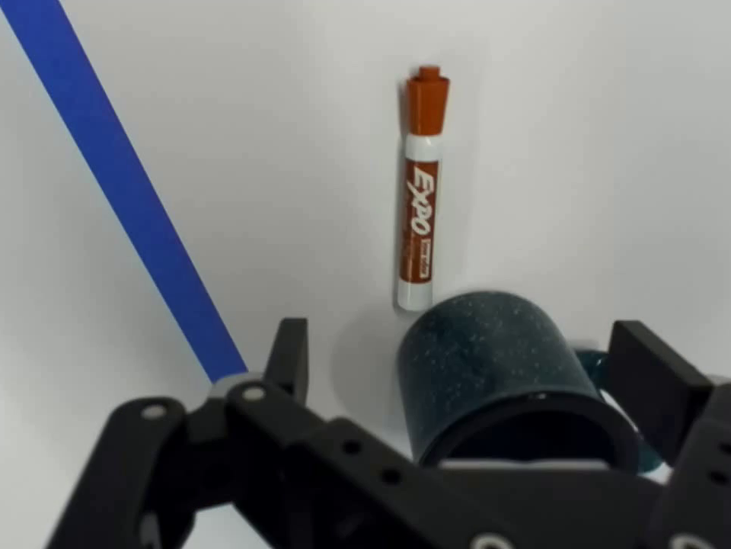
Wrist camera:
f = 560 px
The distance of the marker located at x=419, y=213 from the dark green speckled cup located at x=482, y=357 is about 7.3 cm.
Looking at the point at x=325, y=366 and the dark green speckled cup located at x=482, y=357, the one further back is the point at x=325, y=366.
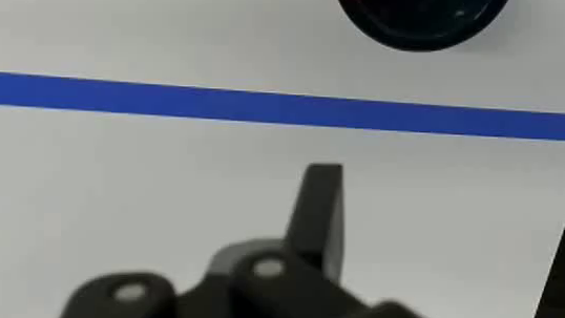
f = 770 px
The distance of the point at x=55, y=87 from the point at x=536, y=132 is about 33.6 cm.
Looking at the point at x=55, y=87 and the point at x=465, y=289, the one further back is the point at x=465, y=289.
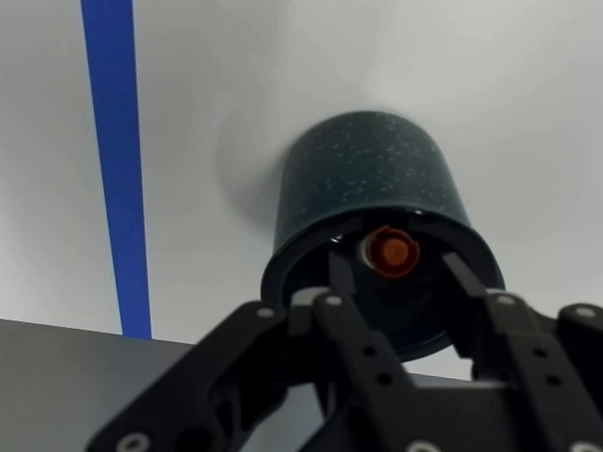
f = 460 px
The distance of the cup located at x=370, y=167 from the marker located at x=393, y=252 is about 4.9 cm.
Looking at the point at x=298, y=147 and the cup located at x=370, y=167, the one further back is the point at x=298, y=147.
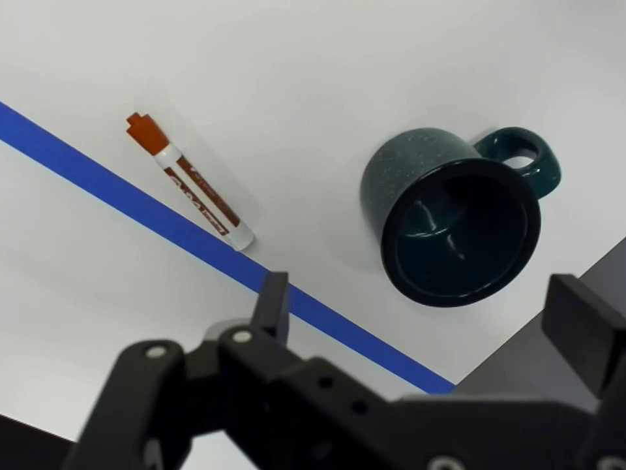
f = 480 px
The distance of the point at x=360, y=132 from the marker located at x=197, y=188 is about 12.4 cm.
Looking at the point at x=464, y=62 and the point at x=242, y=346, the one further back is the point at x=464, y=62.
